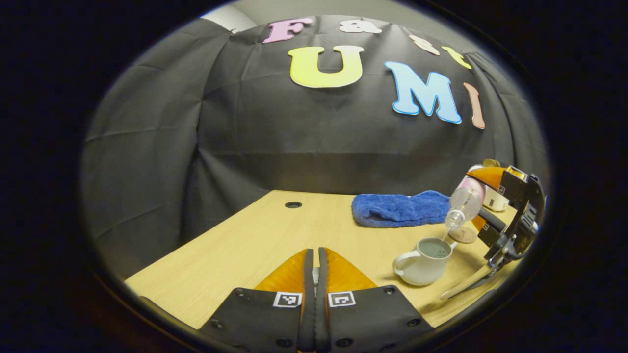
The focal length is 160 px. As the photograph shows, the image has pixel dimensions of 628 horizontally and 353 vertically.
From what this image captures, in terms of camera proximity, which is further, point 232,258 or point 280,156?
point 280,156

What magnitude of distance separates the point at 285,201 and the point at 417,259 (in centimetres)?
47.2

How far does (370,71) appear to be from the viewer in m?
0.493

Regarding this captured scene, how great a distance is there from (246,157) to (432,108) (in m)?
0.859

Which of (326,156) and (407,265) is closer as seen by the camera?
(407,265)

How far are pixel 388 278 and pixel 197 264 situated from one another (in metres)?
0.328

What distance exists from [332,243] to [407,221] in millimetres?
217

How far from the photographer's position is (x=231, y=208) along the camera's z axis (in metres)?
0.692

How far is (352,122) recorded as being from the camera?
555 mm

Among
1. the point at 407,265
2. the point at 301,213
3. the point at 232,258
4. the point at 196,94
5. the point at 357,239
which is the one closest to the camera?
the point at 407,265

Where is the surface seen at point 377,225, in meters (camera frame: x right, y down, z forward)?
(0.162, 0.133, 0.364)

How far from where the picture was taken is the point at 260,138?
0.594 metres

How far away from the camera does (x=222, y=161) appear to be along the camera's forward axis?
627 mm

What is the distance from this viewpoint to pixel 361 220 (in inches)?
14.80

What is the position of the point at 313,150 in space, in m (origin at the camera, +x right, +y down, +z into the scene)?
(-0.003, -0.129, 0.599)

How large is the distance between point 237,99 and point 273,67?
231mm

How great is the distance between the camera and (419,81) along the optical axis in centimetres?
44.9

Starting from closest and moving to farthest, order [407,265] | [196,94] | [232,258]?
[407,265] < [232,258] < [196,94]

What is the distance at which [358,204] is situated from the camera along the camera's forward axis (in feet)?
1.546

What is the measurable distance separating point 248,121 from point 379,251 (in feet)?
2.198

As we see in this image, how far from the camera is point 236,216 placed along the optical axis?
0.405 meters

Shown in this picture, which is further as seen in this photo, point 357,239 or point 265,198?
point 265,198

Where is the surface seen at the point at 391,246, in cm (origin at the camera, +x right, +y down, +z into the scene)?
(16.5, 16.1, 27.6)
